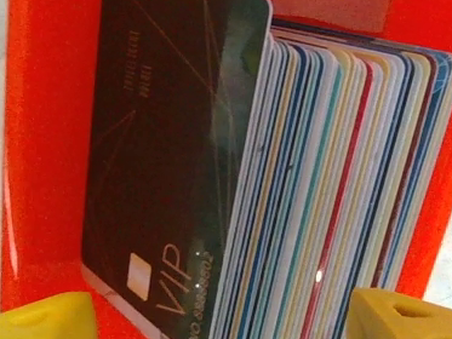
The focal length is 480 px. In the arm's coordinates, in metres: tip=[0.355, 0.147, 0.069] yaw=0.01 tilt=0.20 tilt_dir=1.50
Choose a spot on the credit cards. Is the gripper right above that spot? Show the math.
Credit cards: pixel (315, 211)
Spot straight below the gripper: (218, 279)
Error right in the image ≈ 0.022 m
Error up in the image ≈ 0.016 m
Image right, in the arm's axes = (cos(yaw), sin(yaw)) = (cos(0.01), sin(0.01)) = (1.000, 0.010)
Image up, in the arm's axes = (-sin(yaw), cos(yaw)) = (-0.010, 1.000)
Move = error right × image right + error up × image up = 0.022 × (1.000, 0.010) + 0.016 × (-0.010, 1.000) = (0.022, 0.016) m
Goal = tip + move = (0.355, 0.147) + (0.022, 0.016) = (0.377, 0.163) m
Length of the move = √(0.022² + 0.016²) = 0.027 m
Lined up (within 0.02 m)? 0.027 ≥ 0.02, so no
